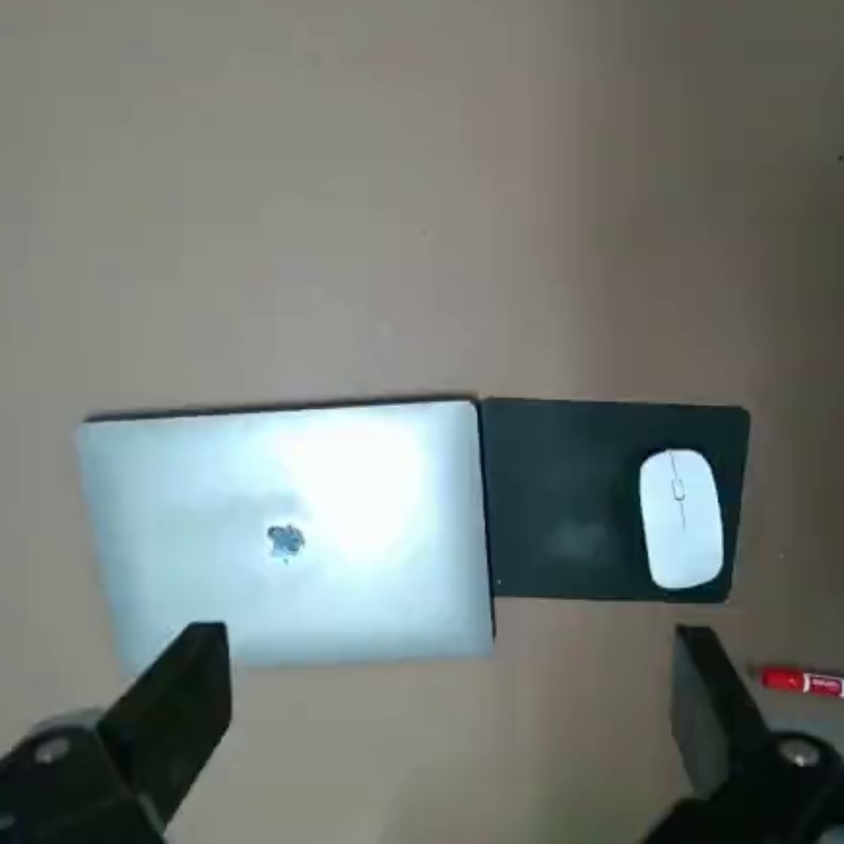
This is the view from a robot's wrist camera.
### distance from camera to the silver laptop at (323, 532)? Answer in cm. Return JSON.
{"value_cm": 58.0}

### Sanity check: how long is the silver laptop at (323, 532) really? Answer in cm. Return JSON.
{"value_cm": 30.3}

